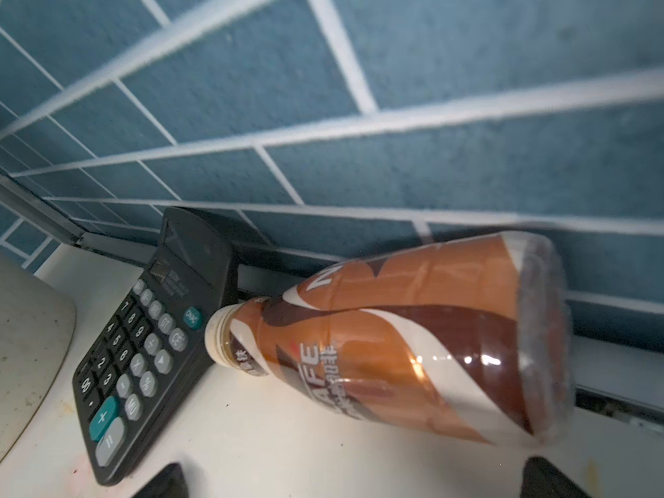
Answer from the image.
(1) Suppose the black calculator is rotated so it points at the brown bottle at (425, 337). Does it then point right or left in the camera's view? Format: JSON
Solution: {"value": "right"}
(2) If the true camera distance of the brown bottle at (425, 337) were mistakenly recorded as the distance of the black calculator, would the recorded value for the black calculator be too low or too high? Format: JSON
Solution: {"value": "too low"}
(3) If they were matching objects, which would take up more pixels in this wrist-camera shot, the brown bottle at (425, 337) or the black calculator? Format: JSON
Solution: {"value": "the brown bottle"}
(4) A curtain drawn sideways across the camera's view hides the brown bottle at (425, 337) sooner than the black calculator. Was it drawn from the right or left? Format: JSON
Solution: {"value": "right"}
